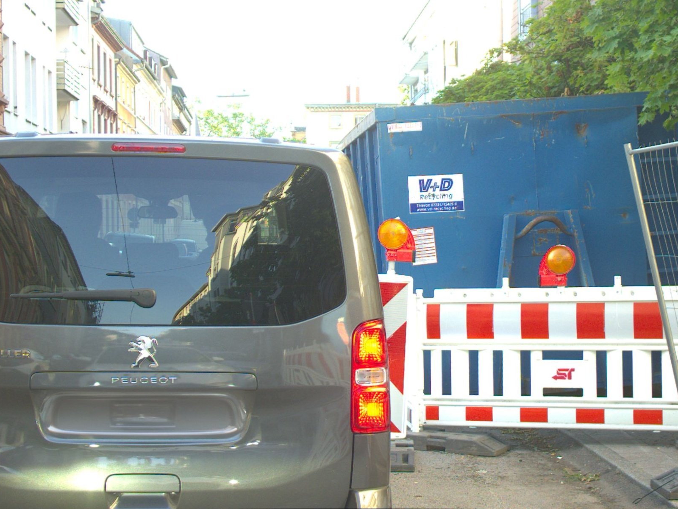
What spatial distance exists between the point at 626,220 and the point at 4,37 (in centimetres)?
2781

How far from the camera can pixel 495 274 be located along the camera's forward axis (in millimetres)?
11665

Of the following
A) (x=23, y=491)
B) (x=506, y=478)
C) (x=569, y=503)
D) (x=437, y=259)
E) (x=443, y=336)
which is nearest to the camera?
(x=23, y=491)

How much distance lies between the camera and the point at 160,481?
16.5 feet

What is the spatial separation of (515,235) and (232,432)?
694cm

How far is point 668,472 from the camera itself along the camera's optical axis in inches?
363

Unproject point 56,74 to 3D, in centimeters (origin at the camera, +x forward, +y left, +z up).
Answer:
(4704, 913, 580)

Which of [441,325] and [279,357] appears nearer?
[279,357]

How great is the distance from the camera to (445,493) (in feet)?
28.4

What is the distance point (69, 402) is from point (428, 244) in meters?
6.95

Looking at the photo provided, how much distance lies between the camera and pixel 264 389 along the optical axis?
16.4ft

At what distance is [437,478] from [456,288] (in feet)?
8.45

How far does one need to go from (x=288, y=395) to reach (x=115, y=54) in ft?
201

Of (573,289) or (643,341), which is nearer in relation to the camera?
(643,341)

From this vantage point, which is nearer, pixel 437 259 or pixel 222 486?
pixel 222 486

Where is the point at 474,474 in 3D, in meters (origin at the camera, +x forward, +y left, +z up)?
(9.62, -0.90, -1.44)

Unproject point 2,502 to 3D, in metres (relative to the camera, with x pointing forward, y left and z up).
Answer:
(4.95, 1.15, -0.84)

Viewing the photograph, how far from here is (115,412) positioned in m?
4.99

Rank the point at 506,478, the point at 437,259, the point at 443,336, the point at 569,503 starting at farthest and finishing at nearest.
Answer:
the point at 437,259 > the point at 443,336 > the point at 506,478 > the point at 569,503

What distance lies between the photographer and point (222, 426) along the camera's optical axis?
508 centimetres

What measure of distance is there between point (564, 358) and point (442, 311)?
1.89 meters

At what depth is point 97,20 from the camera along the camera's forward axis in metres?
58.1

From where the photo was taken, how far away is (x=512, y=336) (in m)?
10.3
